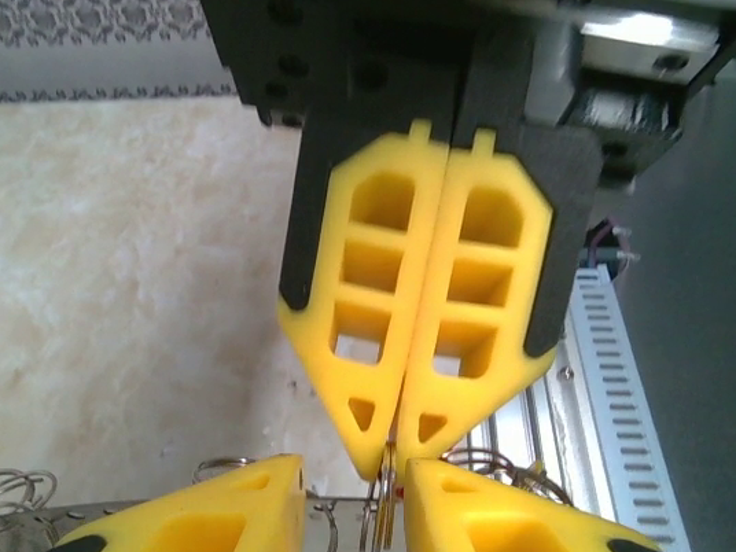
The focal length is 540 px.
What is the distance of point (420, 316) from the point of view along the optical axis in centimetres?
9.7

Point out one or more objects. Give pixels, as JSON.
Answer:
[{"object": "keyring", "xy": [387, 501]}]

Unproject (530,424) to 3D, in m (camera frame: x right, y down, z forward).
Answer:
(0.115, 0.106, 0.384)

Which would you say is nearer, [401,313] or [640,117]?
[401,313]

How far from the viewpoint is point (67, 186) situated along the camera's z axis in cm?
56.9

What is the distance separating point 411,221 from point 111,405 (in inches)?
15.23

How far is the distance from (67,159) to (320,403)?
16.76 inches

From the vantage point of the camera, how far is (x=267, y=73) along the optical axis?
11.7cm

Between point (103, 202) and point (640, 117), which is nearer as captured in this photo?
point (640, 117)

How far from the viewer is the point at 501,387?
0.098 metres

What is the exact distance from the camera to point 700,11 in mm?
101

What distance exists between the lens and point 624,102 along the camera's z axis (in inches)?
4.65

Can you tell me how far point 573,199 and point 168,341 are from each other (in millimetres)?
404

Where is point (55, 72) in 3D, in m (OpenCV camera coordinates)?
(-0.423, -0.276, 0.717)

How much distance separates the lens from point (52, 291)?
479 mm

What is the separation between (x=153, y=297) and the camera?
470 mm

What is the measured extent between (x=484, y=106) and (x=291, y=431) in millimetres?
334

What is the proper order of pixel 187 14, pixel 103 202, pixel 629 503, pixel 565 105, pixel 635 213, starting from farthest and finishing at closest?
1. pixel 187 14
2. pixel 103 202
3. pixel 635 213
4. pixel 629 503
5. pixel 565 105
